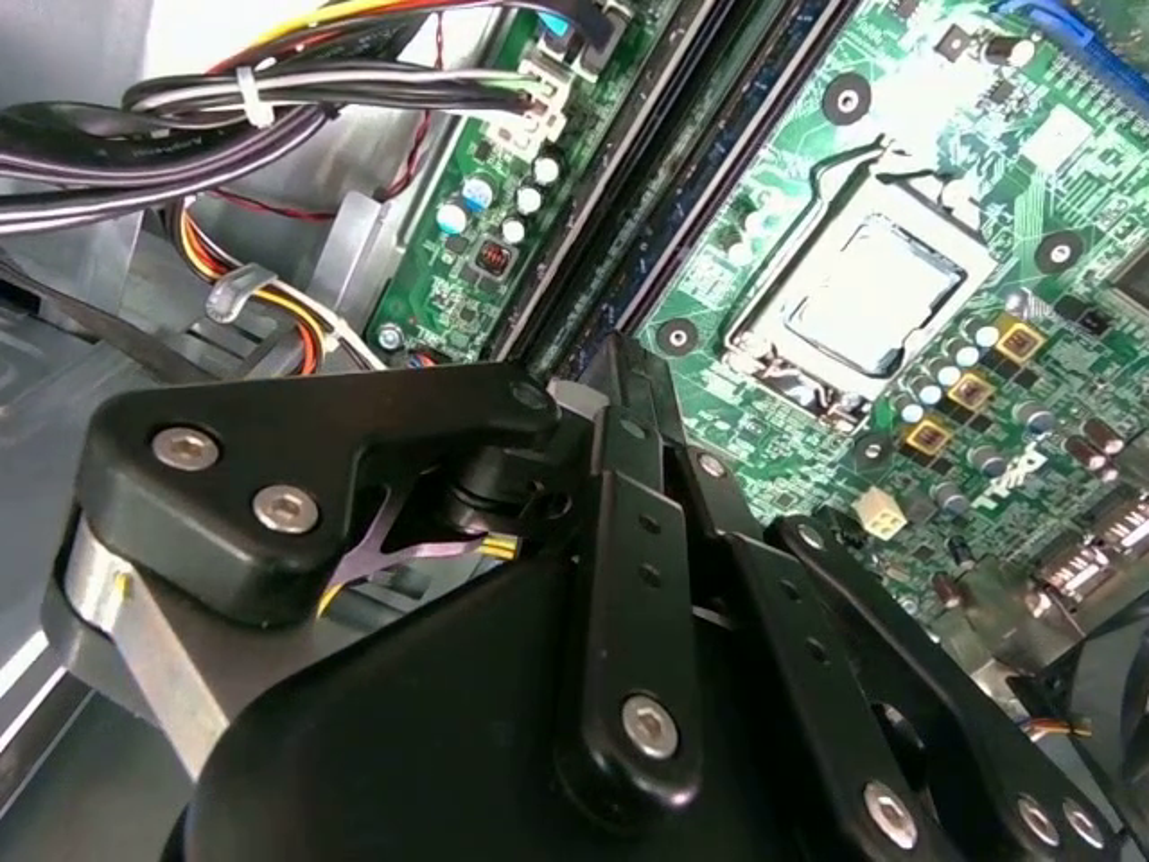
Q: Please work out how wide the processor socket is. Report lengths in cm. Number only.
A: 5.3
Q: Q: distance between the processor socket located at (871, 273) and the motherboard located at (900, 327)? Report lengths in cm. Number only.
A: 1.9
Q: What depth does the camera see the motherboard located at (900, 327) at? Report lengths in cm. Number only.
A: 20.1
Q: Depth reading at the processor socket? Report lengths in cm. Number only.
A: 19.4
